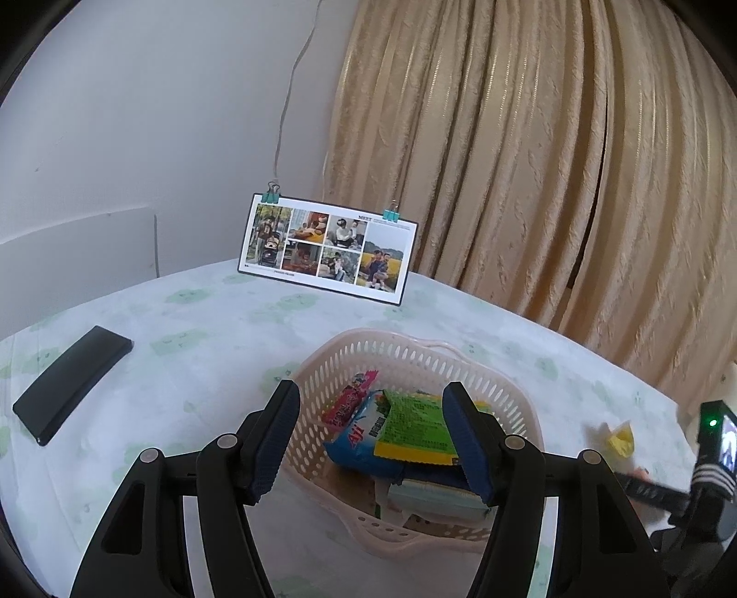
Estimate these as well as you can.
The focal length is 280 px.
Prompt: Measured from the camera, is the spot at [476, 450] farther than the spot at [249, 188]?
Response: No

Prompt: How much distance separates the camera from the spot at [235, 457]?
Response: I'd say 67mm.

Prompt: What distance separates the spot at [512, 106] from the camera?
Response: I'd say 613mm.

